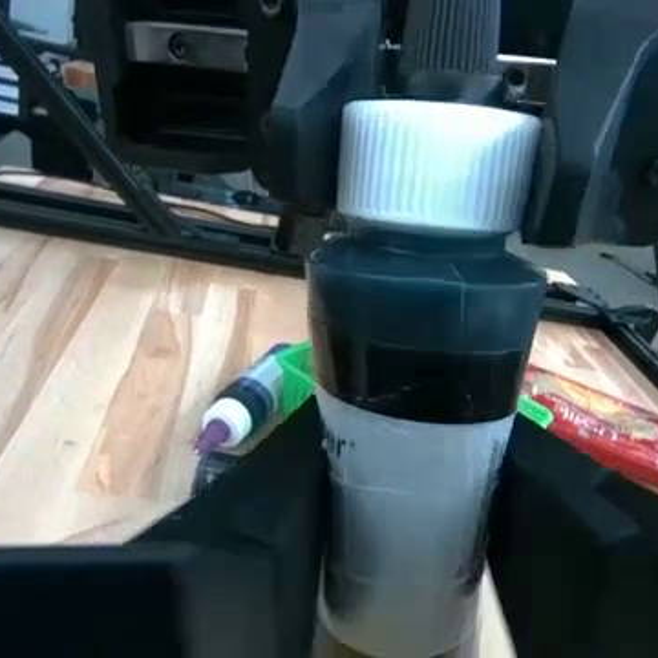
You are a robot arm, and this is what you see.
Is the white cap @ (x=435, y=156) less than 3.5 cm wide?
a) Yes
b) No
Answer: a) Yes
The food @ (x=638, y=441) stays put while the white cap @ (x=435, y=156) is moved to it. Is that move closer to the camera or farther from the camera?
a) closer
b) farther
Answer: b) farther
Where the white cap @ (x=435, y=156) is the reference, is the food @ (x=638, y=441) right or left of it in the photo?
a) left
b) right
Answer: b) right
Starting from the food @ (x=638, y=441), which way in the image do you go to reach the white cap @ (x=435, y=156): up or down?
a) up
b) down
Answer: a) up
